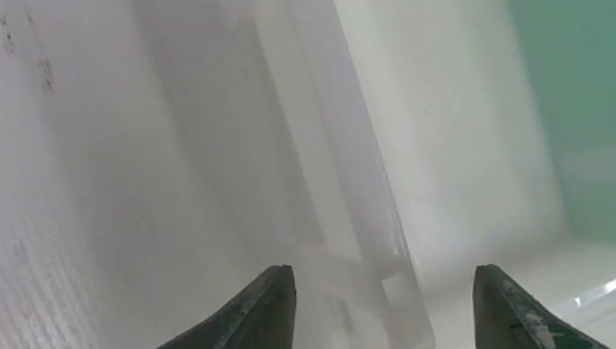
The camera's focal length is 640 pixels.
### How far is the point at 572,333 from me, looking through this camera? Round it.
10 centimeters

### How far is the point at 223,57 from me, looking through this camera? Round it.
22 centimeters

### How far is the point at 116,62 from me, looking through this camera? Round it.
21 centimeters

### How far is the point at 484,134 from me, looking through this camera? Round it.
24 centimeters

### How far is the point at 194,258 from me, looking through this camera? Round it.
21 centimeters

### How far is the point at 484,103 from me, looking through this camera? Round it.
24 centimeters

